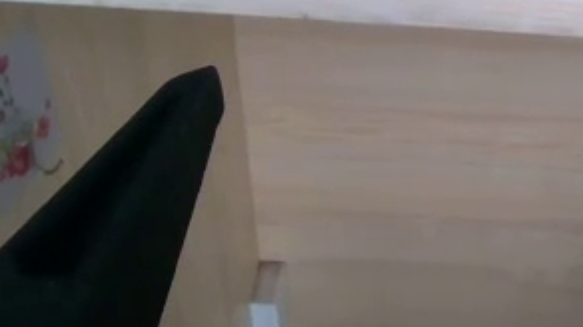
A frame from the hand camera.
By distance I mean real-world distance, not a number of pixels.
spatial distance the point at [572, 250] to the point at [324, 286] - 15.8 inches.
viewer distance to the point at [468, 178] - 35.1 inches.
Distance (the point at [500, 180], the point at [28, 296]) - 34.0 inches.
more distant: the point at [324, 286] or the point at [500, 180] - The point at [324, 286].
the point at [572, 250] distance from viewpoint - 37.5 inches.
the point at [28, 296] observed depth - 3.3 inches.
